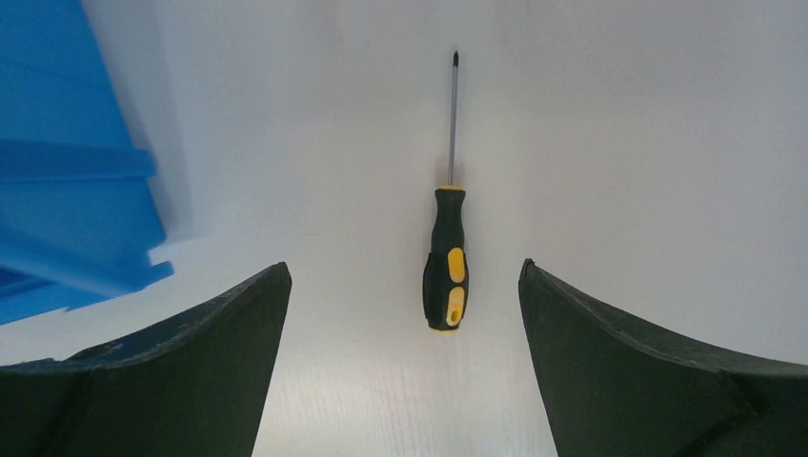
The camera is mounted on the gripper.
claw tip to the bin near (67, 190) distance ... 15.8 cm.
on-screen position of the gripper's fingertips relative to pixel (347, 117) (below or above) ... Below.
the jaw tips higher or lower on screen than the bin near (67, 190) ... Lower.
